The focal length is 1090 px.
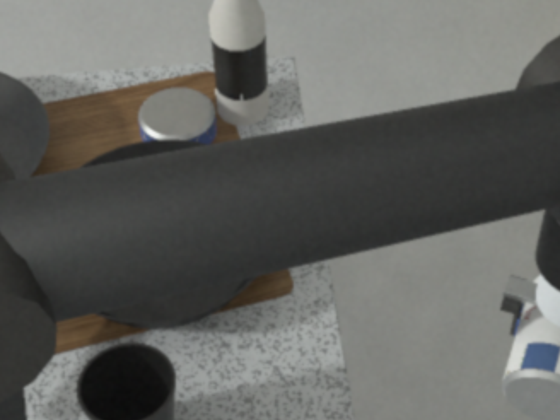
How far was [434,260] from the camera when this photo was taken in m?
2.23

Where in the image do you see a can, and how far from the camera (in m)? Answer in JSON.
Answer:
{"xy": [554, 367], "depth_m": 0.839}

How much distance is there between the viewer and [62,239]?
0.55m

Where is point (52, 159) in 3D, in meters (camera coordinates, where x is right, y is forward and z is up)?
(-0.252, 1.236, 0.056)

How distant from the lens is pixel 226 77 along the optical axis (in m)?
1.21

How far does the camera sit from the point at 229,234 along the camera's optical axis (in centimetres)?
57.7

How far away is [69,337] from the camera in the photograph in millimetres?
1083

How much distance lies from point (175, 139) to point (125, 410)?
32.5 centimetres

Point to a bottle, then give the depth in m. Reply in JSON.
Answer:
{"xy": [238, 40], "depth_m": 1.164}

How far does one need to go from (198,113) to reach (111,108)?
120 millimetres

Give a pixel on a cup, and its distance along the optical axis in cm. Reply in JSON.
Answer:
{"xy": [130, 398], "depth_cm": 101.0}

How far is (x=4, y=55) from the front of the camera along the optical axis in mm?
2660

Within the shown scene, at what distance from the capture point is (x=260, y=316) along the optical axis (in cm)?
109.4

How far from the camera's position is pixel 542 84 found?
2.188 feet

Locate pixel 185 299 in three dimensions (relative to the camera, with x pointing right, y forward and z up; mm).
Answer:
(-94, 1102, -90)
